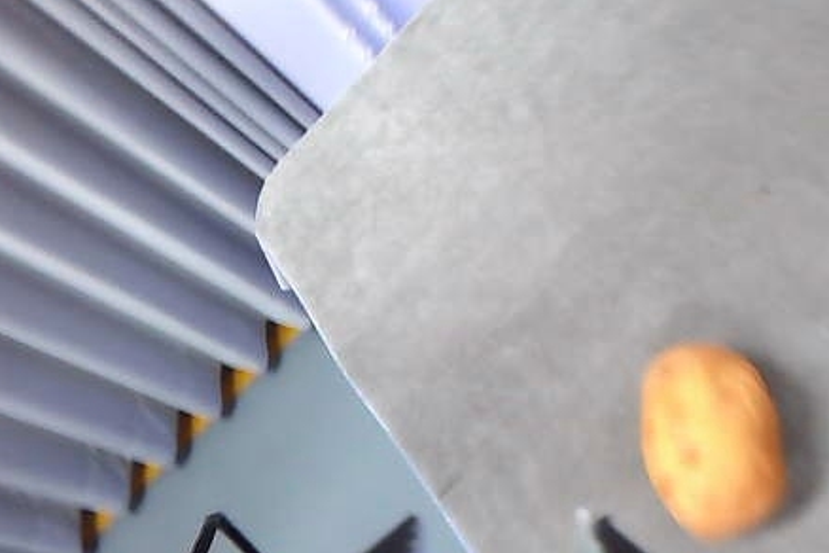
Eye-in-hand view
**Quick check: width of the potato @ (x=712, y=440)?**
approx. 64 millimeters

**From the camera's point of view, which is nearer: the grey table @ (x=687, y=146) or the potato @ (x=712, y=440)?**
the potato

